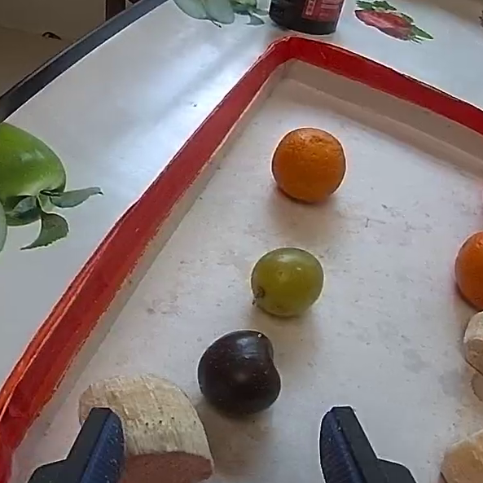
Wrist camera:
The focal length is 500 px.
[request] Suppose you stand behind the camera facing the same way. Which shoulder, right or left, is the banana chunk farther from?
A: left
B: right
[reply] B
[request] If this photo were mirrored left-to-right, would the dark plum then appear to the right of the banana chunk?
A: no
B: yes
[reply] A
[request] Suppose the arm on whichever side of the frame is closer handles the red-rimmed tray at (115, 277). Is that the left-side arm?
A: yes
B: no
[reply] A
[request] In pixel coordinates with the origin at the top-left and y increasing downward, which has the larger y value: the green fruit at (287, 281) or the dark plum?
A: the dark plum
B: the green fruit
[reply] A
